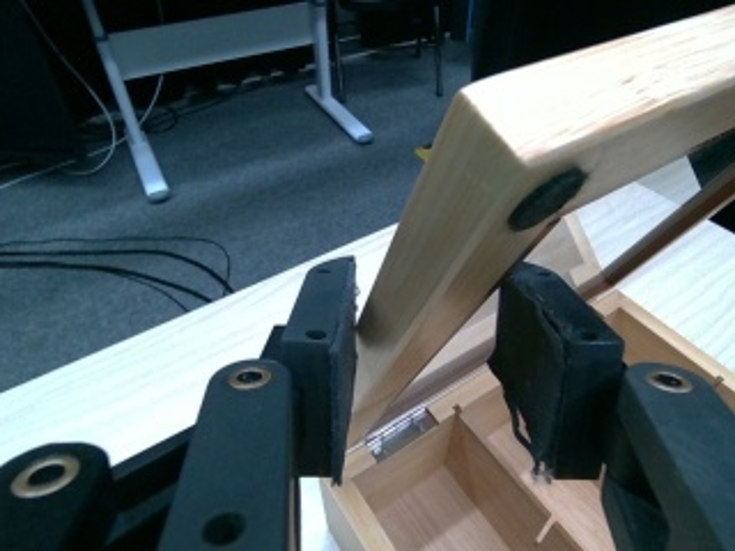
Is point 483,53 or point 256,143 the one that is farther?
point 256,143

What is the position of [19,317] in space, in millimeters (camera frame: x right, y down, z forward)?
(-891, 109, 1304)

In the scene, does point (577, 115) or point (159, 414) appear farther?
point (159, 414)

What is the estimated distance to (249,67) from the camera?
2460 millimetres

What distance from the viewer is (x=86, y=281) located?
4.596ft

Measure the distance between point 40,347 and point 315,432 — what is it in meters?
1.40

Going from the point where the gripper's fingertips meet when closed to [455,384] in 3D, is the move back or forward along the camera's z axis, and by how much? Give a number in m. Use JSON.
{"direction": "forward", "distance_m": 0.166}

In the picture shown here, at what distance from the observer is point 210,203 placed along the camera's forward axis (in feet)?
5.49

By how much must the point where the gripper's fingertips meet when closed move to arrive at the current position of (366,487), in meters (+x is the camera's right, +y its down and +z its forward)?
(-0.014, 0.105, 0.151)

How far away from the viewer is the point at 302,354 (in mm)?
77

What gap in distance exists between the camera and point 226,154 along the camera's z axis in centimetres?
191.0

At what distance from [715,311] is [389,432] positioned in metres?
0.33

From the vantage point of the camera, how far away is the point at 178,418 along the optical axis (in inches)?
13.96

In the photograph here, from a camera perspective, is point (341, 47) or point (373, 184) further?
point (341, 47)

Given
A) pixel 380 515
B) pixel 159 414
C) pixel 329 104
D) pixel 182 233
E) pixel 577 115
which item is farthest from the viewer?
pixel 329 104

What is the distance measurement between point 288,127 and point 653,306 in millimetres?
1868

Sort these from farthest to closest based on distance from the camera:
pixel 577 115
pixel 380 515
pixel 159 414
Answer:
pixel 159 414 > pixel 380 515 > pixel 577 115

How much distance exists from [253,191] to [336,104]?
25.55 inches

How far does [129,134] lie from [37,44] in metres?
0.45

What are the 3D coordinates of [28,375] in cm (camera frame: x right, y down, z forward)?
(-78.2, 23.1, 117.4)

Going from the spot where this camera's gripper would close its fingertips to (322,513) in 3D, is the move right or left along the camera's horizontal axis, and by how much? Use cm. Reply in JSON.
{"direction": "left", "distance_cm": 4.1}

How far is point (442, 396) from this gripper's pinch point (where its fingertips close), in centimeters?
17.5

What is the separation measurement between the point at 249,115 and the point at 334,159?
529 millimetres

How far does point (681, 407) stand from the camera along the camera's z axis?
6.3 cm

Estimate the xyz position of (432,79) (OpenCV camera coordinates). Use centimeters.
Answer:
(32.4, -96.9, 244.4)

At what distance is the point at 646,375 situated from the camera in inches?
2.74

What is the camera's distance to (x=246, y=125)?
6.860ft
